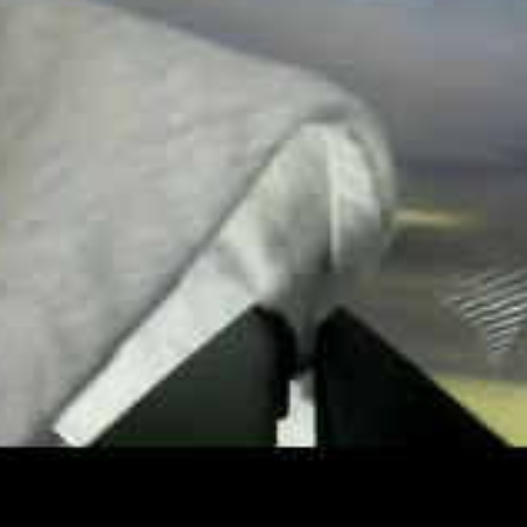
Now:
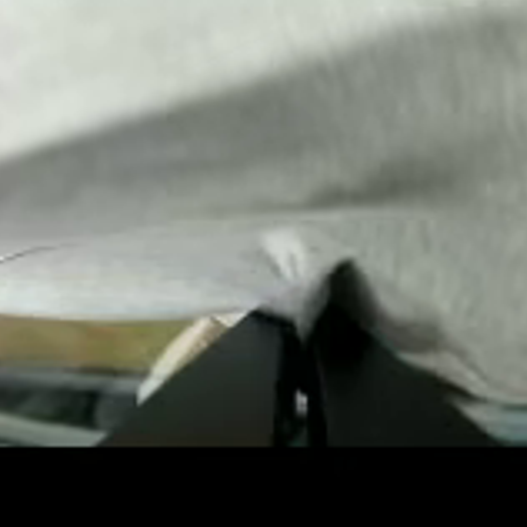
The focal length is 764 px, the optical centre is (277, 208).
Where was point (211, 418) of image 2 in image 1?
on the gripper
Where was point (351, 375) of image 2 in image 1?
on the gripper
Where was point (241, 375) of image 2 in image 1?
on the gripper
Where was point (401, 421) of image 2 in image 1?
on the gripper
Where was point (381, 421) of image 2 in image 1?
on the gripper
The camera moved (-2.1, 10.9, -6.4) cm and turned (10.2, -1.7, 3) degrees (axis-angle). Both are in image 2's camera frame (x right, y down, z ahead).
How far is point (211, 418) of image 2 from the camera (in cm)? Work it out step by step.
In image 1: it moves with the camera, so can't triangulate
Depth by eye: about 10.5 cm
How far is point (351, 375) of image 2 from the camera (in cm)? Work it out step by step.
In image 1: it moves with the camera, so can't triangulate
Depth by eye: about 12.1 cm
